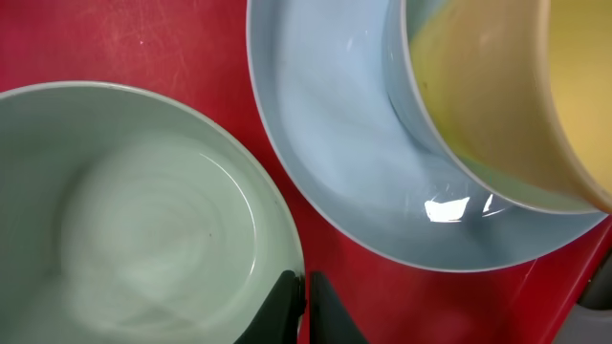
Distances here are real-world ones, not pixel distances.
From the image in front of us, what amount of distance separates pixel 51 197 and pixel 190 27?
0.087 m

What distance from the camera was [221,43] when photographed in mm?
128

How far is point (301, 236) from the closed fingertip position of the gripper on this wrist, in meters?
0.048

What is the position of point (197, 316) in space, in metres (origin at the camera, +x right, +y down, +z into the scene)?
(-0.046, 0.064, 0.134)

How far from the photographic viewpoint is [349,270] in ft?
0.480

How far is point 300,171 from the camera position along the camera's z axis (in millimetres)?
125

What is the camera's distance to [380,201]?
14.0 centimetres

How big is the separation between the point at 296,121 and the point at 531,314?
15.1cm

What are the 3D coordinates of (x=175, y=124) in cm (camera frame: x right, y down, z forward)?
(-4.6, -1.7, 11.2)

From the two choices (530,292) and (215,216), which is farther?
(530,292)

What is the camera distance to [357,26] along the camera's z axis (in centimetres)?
13.0

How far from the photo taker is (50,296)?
123mm

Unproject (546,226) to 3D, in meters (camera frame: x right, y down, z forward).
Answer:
(0.108, 0.025, 0.137)

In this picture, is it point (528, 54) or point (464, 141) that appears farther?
point (464, 141)

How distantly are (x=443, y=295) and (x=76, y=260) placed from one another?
167 mm

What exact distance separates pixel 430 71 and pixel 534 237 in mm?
102

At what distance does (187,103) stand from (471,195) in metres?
0.134

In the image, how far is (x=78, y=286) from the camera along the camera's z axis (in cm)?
12.7

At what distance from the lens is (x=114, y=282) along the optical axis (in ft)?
0.425

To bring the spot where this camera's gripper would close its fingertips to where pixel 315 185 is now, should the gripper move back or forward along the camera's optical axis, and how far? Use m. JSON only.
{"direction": "forward", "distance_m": 0.034}

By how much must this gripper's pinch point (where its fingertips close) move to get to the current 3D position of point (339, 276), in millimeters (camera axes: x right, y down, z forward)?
(18, 15, 52)

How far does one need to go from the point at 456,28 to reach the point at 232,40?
0.292 ft

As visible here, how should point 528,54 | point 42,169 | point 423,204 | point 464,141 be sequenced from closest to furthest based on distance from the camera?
point 528,54 → point 464,141 → point 42,169 → point 423,204

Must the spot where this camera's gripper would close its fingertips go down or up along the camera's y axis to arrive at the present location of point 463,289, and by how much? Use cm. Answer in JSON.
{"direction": "down", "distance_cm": 2.4}

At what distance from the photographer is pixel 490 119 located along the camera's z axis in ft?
0.217

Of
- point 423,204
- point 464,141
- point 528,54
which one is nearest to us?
point 528,54
